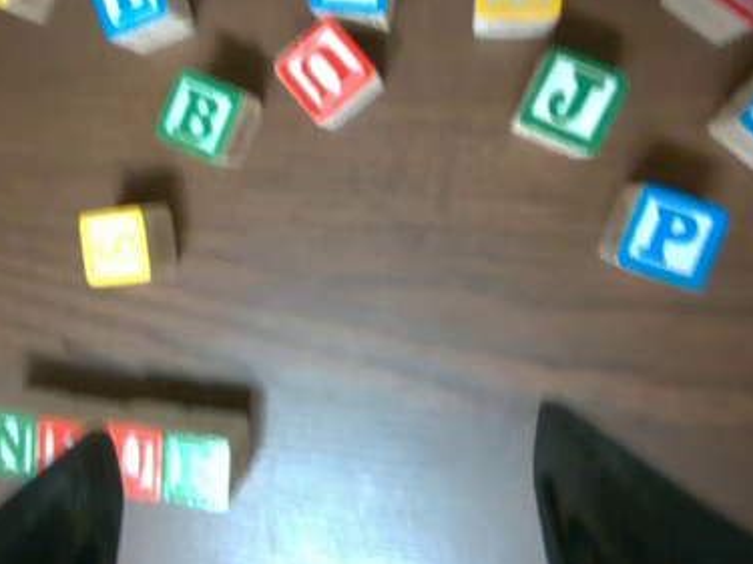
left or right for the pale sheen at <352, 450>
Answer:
right
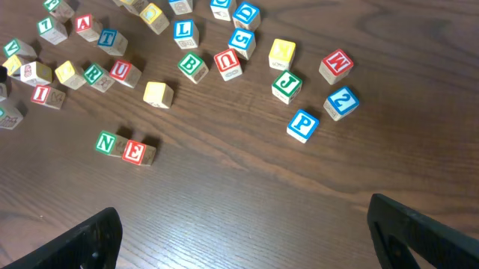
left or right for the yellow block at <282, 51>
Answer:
right
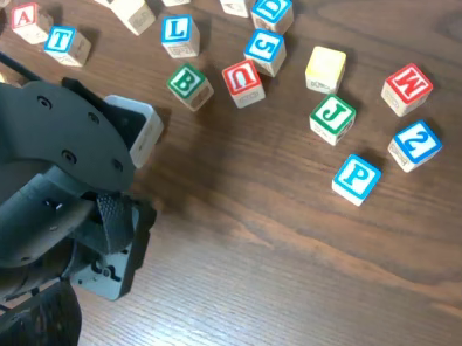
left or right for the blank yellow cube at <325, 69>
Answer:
right
